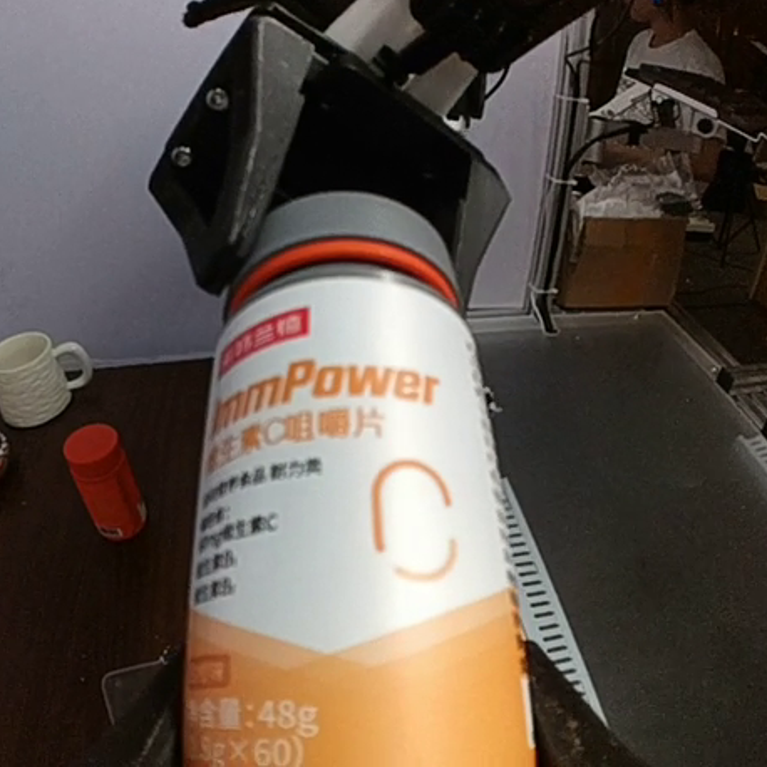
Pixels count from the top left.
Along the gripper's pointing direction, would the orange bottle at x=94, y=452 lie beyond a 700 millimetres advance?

No

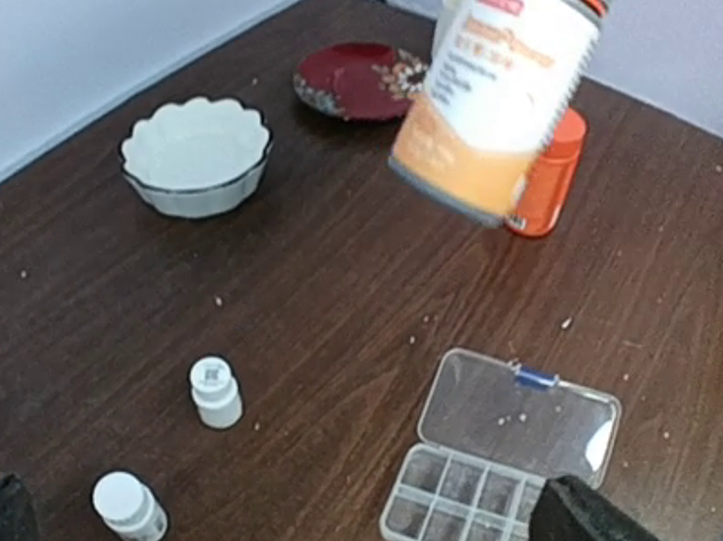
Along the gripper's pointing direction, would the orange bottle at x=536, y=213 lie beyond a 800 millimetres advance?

No

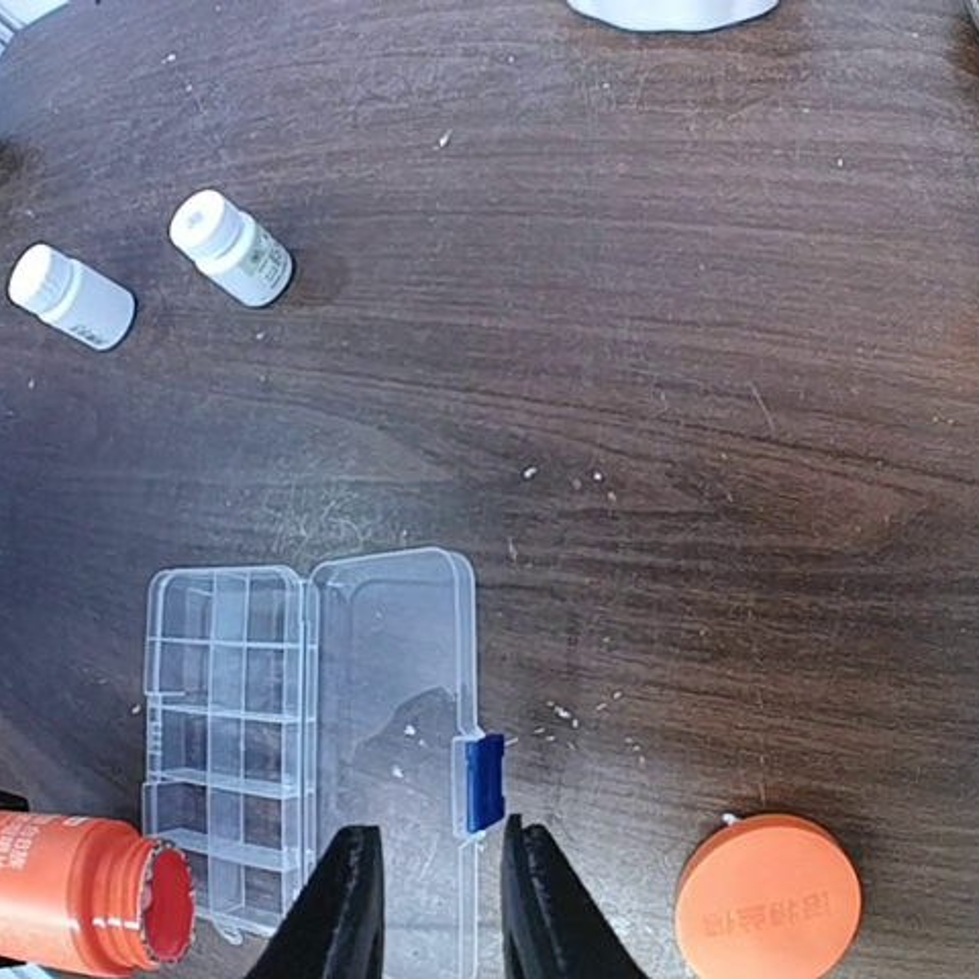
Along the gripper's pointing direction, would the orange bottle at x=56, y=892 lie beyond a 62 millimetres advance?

No

